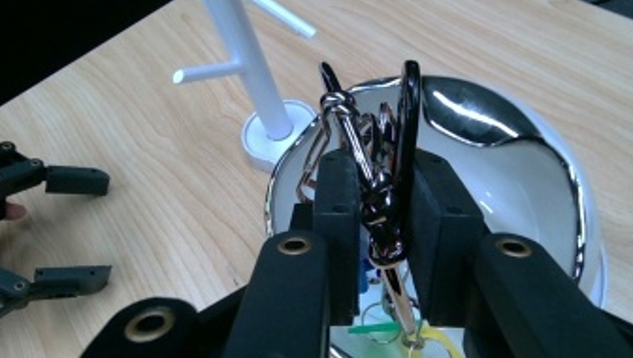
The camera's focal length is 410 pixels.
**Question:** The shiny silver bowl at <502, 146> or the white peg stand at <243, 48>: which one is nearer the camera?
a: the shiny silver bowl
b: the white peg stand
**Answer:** a: the shiny silver bowl

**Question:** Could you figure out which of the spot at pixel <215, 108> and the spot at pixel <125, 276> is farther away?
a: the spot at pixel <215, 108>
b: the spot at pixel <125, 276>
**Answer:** a: the spot at pixel <215, 108>

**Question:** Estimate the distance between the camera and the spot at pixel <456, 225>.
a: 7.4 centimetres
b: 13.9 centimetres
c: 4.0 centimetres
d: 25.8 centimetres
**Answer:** a: 7.4 centimetres

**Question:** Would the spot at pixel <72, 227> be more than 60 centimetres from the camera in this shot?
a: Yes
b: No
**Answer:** b: No

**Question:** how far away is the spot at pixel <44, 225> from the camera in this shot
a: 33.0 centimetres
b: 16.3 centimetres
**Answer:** a: 33.0 centimetres

